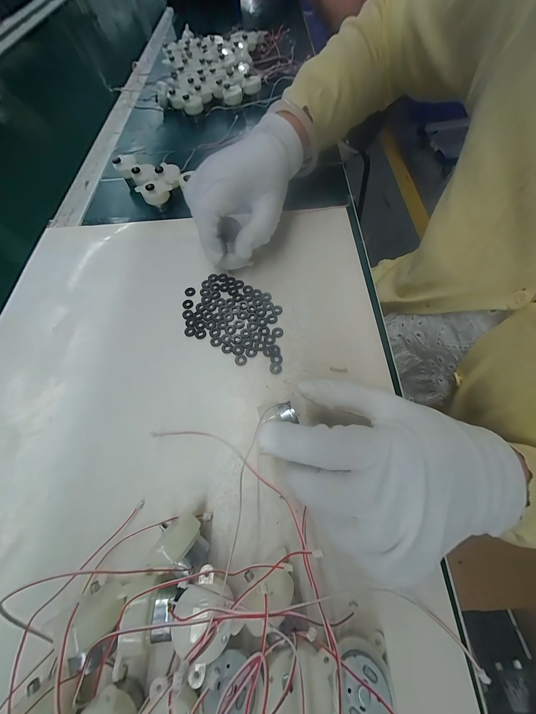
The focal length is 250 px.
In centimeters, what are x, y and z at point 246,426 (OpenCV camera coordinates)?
(-1.8, 5.6, 19.7)

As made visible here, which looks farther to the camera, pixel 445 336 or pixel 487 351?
pixel 445 336

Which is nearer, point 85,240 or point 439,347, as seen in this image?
point 439,347

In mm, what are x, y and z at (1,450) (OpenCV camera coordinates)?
(-219, 77, 202)

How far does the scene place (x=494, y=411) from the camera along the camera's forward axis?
200 millimetres

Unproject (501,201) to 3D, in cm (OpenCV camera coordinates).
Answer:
(16.2, -10.8, 17.1)

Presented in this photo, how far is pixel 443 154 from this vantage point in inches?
56.79

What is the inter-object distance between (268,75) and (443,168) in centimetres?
159.2

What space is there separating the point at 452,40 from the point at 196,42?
1.805 feet

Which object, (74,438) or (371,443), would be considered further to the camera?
(74,438)

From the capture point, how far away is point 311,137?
254mm

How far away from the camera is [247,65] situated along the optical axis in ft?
1.429

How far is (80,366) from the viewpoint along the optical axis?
0.746 ft

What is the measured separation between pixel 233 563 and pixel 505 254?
0.282 m

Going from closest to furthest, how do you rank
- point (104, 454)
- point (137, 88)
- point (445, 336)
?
point (104, 454) < point (445, 336) < point (137, 88)

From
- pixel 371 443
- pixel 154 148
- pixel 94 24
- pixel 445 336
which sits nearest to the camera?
pixel 371 443

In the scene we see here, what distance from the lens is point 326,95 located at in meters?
0.246

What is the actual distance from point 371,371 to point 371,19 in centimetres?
35.7

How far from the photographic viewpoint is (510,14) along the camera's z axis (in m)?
0.164

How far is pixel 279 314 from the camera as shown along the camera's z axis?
0.795ft

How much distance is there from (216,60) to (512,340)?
2.163ft

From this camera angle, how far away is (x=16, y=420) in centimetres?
21.0

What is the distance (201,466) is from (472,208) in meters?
0.288
